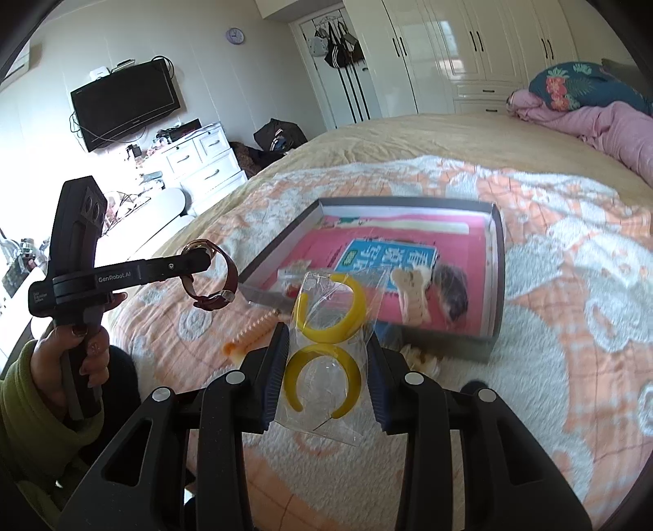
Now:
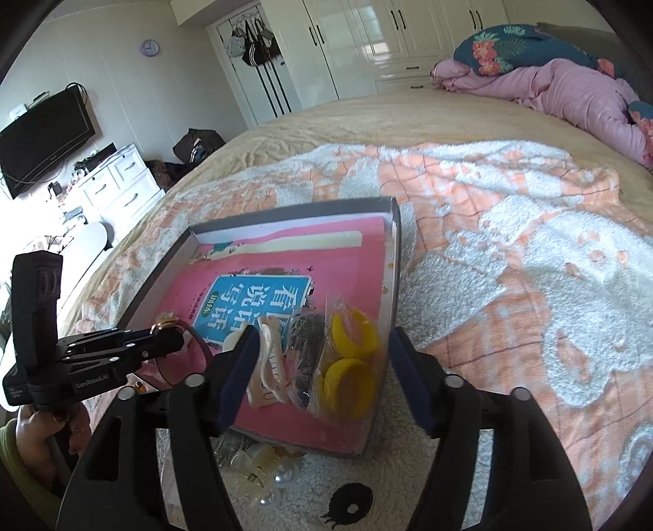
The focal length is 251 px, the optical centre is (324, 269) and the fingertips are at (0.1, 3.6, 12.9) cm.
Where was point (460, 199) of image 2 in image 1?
[534, 214]
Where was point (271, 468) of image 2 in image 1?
[427, 360]
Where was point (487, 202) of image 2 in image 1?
[552, 218]
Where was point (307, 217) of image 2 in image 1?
[428, 207]
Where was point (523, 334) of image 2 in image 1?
[572, 298]
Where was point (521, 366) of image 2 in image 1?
[572, 314]
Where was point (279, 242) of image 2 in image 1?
[405, 222]
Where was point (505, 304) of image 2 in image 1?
[562, 280]
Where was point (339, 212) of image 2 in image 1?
[453, 207]
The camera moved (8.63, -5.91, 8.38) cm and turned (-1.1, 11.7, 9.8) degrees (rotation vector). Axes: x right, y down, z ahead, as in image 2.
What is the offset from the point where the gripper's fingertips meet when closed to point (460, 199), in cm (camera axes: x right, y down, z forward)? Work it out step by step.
Same point in image 1: (534, 214)
Lens distortion: too large to triangulate
Depth ~ 24.5 cm
Right of the camera ~ 15.3 cm
Down from the camera ~ -7.8 cm
From the fingertips = (right, down, depth) - fingertips = (15.3, -7.8, 24.5) - (0.1, 3.6, 12.9) = (15.2, -11.4, 11.6) cm
Would closing now pinch that exact spot? no
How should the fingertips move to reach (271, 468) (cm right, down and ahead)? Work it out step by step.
Same point in image 1: (427, 360)
Lens distortion: too large to triangulate
Depth ~ 11.1 cm
Right of the camera ~ -3.2 cm
Down from the camera ~ 11.8 cm
From the fingertips = (right, down, depth) - fingertips = (-3.2, 11.8, 11.1) - (0.1, 3.6, 12.9) = (-3.3, 8.2, -1.8) cm
Would closing now pinch that exact spot? no
